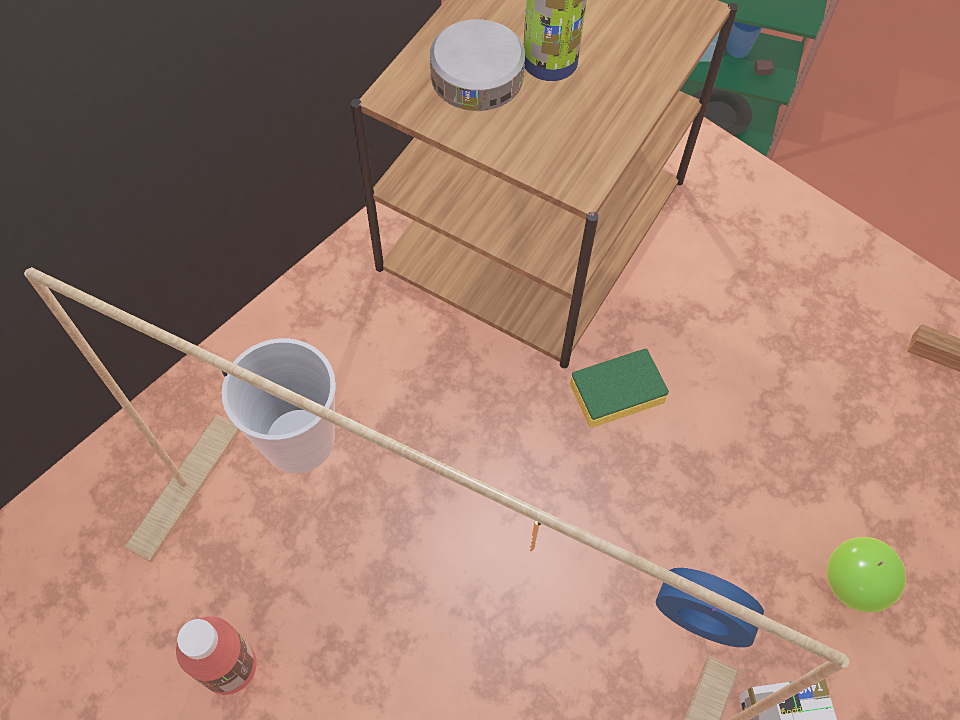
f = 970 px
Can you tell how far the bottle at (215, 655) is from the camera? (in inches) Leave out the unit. 31.9
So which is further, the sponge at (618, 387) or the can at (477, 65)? sponge
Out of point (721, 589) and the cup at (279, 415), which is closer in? point (721, 589)
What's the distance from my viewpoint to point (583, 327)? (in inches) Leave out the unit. 42.1
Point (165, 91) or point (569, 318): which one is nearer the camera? point (569, 318)
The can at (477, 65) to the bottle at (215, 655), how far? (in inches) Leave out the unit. 21.7
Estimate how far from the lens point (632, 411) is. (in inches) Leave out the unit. 40.2
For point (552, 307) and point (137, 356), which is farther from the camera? point (137, 356)
